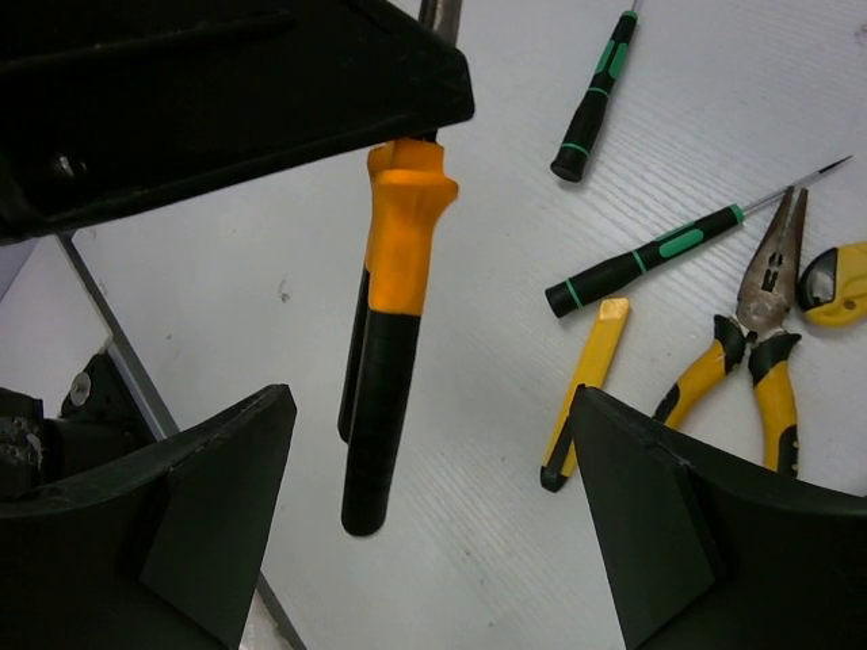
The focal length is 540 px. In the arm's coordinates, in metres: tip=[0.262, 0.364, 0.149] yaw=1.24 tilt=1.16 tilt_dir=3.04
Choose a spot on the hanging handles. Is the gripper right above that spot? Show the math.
Hanging handles: at (394, 299)
Going straight down, the gripper lands at: (429, 397)
Offset right in the picture ~ 0.013 m (measured parallel to the ground, though from here the point appears left of the landing spot)
Offset up in the picture ~ 0.016 m
Picture right, in the arm's axes = (cos(yaw), sin(yaw)) = (cos(1.24), sin(1.24)) = (0.325, 0.946)
Picture up, in the arm's axes = (-sin(yaw), cos(yaw)) = (-0.946, 0.325)
Move = offset right * picture right + offset up * picture up = 0.013 * (0.325, 0.946) + 0.016 * (-0.946, 0.325) = (-0.011, 0.017) m
Goal = tip + move = (0.262, 0.364) + (-0.011, 0.017) = (0.251, 0.381) m
Distance to move = sqrt((-0.011)**2 + 0.017**2) = 0.02025 m
Lined up (within 0.02 m)? 0.02025 >= 0.02, so no
